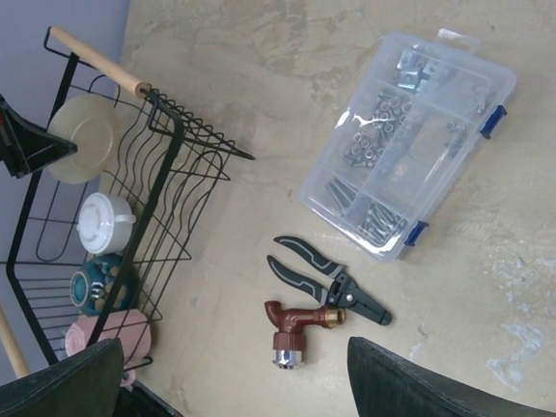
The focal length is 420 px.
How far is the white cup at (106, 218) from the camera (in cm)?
72.3
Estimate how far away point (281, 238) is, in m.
0.540
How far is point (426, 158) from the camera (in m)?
0.413
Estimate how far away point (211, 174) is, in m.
0.644
